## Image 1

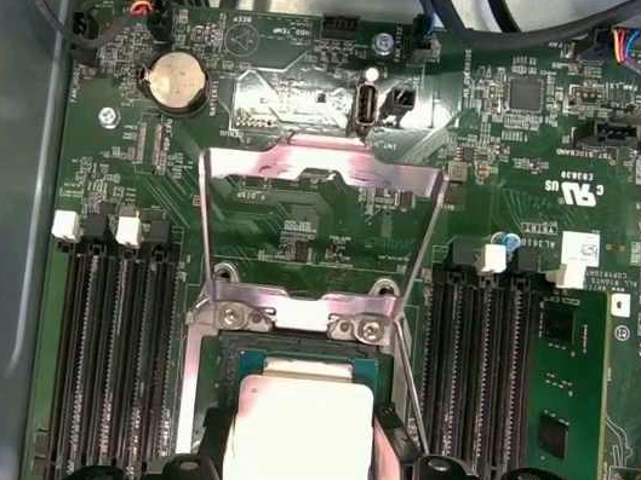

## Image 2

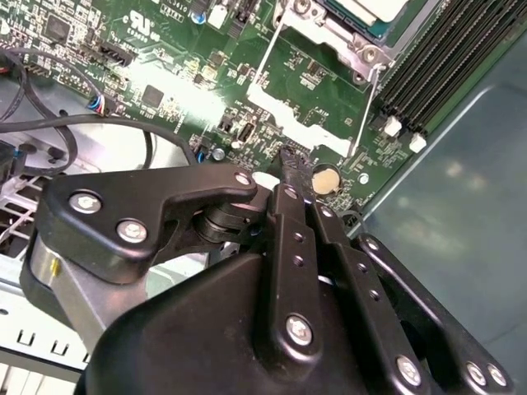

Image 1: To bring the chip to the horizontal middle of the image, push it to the left.
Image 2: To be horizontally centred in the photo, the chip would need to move right.
